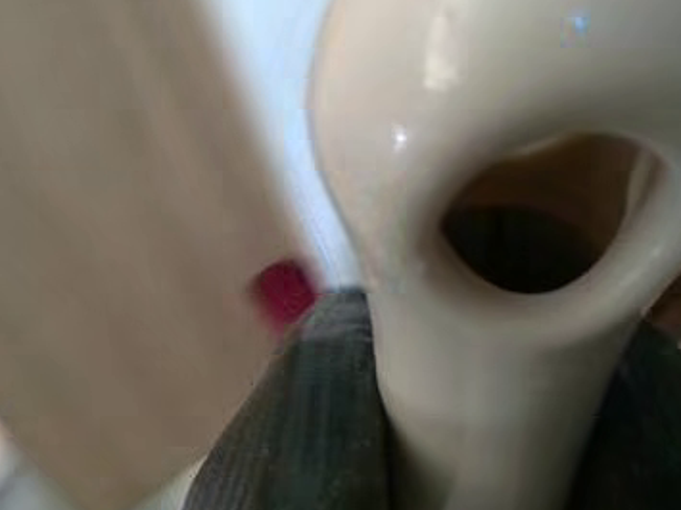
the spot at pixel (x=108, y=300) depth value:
984 mm.
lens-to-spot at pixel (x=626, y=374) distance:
70 mm.
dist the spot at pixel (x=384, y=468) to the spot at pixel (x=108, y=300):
963 mm.
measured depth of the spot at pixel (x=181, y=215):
993 mm.
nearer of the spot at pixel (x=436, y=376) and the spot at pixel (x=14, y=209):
The spot at pixel (x=436, y=376).
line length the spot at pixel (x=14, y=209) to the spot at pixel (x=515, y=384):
903 mm.
